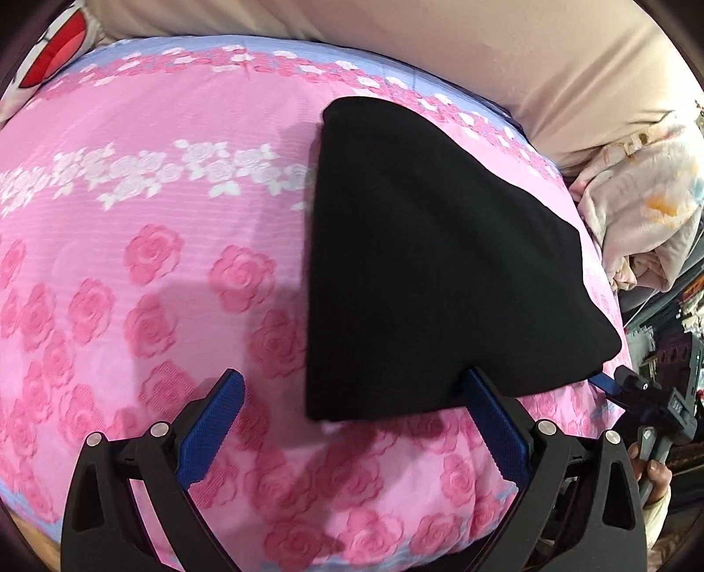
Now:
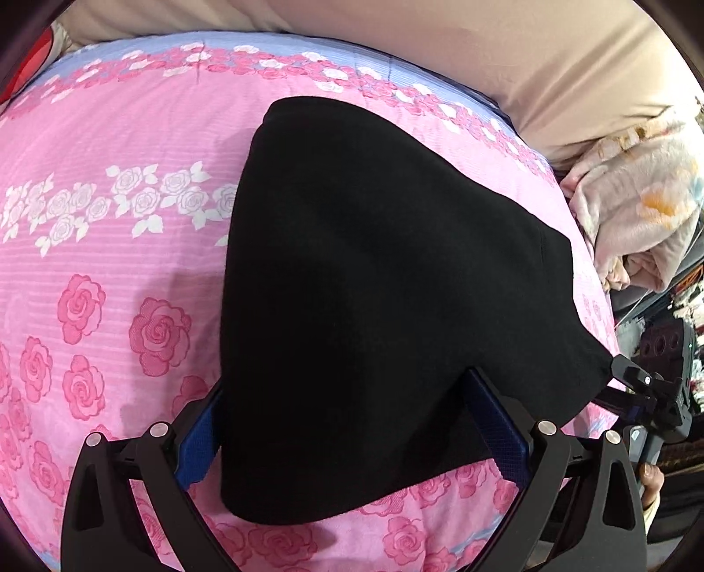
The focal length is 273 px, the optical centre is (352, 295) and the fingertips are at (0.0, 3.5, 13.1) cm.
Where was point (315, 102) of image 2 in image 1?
[370, 102]
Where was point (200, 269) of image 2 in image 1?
[279, 225]
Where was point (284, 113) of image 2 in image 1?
[345, 109]
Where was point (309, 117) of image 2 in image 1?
[367, 114]
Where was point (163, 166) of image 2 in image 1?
[233, 144]
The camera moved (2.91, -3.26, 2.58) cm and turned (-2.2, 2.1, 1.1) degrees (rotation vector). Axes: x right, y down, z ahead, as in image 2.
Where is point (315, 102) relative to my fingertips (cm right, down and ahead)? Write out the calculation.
In image 1: (370, 102)
Lens distortion: too large to triangulate
Estimated depth ~ 14.3 cm
Right of the camera ~ -2.4 cm
Down from the camera ~ -12.5 cm
Offset = (right, down, depth) - fingertips = (-2.4, -12.5, 14.3) - (0.0, 3.5, 13.1) = (-2.4, -16.0, 1.2) cm
If I closed now, would that point be between the fingertips? no
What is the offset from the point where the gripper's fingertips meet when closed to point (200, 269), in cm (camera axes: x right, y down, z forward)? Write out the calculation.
In image 1: (279, 225)
Lens distortion: too large to triangulate
Estimated depth ~ 12.5 cm
Right of the camera ~ -7.9 cm
Down from the camera ~ -1.4 cm
Offset = (right, down, depth) - fingertips = (-7.9, -1.4, 12.5) - (0.0, 3.5, 13.1) = (-7.9, -4.9, -0.6) cm
If I closed now, would that point be between the fingertips? no
